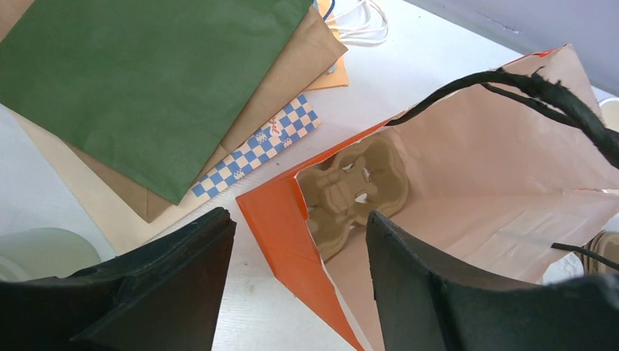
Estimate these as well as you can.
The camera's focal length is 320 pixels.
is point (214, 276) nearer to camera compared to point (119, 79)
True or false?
True.
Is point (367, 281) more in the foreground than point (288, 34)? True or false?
True.
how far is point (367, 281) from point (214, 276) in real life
The distance is about 0.173 metres.
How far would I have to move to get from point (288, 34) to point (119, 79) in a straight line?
It comes to 0.179 metres.
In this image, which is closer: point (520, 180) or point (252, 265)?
Point (520, 180) is nearer.
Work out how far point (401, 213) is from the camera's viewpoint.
0.405 metres or so.
